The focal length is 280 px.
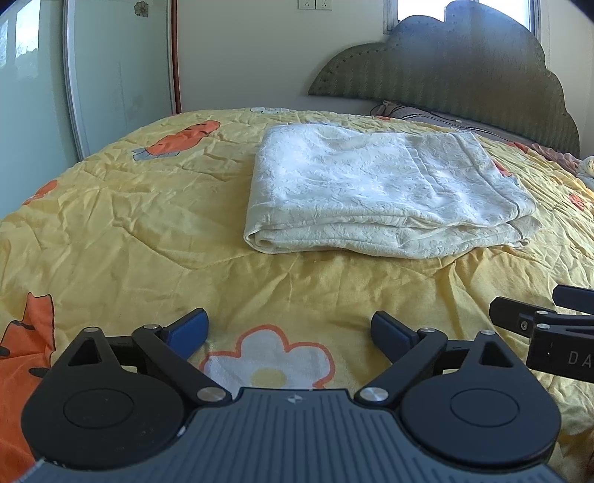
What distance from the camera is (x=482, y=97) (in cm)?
113.8

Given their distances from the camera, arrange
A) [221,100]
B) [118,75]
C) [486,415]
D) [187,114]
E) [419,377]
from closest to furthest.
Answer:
[486,415]
[419,377]
[187,114]
[118,75]
[221,100]

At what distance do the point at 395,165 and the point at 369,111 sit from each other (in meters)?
1.236

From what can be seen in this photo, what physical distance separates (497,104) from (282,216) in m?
1.764

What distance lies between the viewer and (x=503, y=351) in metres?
0.068

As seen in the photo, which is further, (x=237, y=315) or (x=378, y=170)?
(x=378, y=170)

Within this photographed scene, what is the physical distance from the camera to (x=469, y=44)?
96.2cm

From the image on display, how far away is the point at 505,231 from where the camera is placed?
0.198 m

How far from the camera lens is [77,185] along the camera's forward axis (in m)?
0.283

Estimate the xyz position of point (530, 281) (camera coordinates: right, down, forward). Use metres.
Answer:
(0.213, 0.028, 0.179)

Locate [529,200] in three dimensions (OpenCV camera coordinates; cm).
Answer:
(23.6, -4.9, 19.9)

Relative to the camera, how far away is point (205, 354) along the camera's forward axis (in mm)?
130

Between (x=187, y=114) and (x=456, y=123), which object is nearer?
(x=187, y=114)

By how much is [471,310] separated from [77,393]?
0.209 metres

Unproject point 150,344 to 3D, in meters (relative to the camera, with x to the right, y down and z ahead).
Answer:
(-0.047, 0.031, 0.079)

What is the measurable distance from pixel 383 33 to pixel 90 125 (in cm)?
140.6

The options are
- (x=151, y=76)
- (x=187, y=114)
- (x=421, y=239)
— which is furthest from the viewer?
(x=151, y=76)

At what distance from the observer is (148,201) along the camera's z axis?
0.832 feet

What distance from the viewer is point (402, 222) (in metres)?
0.186

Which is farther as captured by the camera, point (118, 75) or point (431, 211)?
point (118, 75)

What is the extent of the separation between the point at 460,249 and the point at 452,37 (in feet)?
5.078

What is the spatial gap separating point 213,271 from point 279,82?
140.6 centimetres

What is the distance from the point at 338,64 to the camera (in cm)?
116.3
